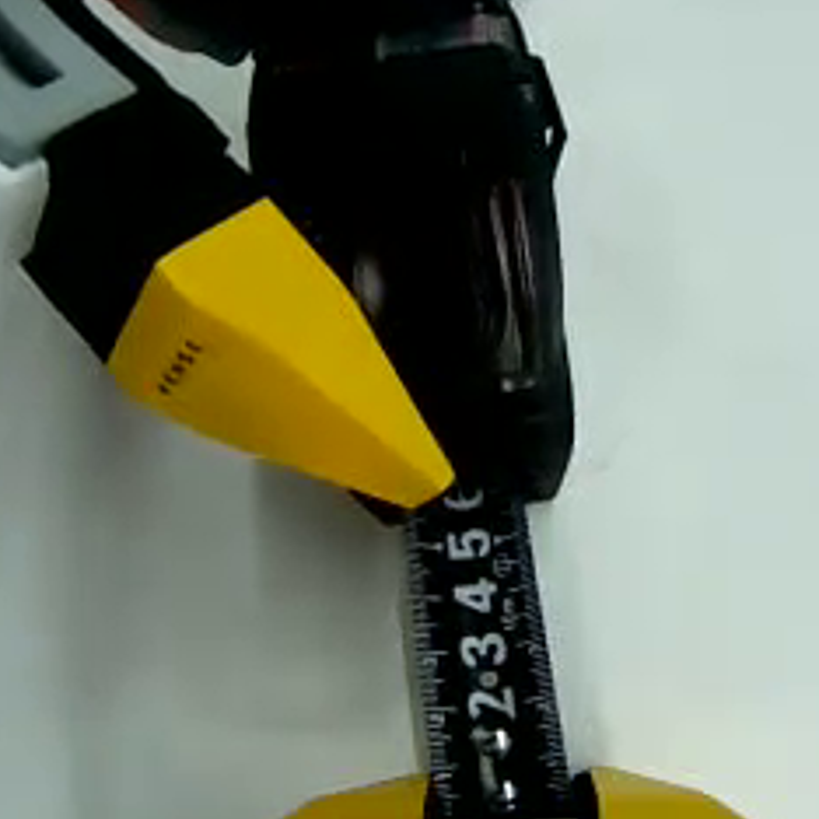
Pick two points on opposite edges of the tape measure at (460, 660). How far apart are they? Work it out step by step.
Actual size ~ 2.2 cm
Edge pixels: (415, 668), (542, 647)
Size in the image = sqrt((542 - 415)**2 + (668 - 647)**2) = 129 px
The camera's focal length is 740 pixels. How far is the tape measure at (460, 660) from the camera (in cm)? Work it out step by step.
Depth = focal length * actual size / size in the image = 740 * 2.2 / 129 = 12.6 cm
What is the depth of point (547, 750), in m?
0.116
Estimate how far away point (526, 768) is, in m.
0.115
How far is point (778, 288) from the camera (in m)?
0.169
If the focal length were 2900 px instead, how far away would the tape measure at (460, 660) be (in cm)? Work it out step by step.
Depth = focal length * actual size / size in the image = 2900 * 2.2 / 129 = 49.5 cm
